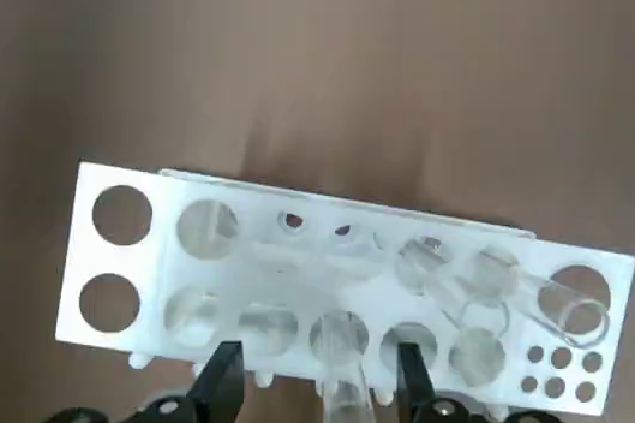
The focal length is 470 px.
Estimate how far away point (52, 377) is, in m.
0.27
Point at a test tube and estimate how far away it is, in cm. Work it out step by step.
Pixel: (348, 410)
Edges: (320, 383), (366, 380)
Size in pixels = sqrt((366 - 320)^2 + (383 - 380)^2) = 46 px
Real size: about 1.5 cm
Distance = focal length * real size / size in pixels = 470 * 1.5 / 46 = 15.3 cm
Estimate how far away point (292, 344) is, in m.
0.17
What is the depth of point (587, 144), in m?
0.28
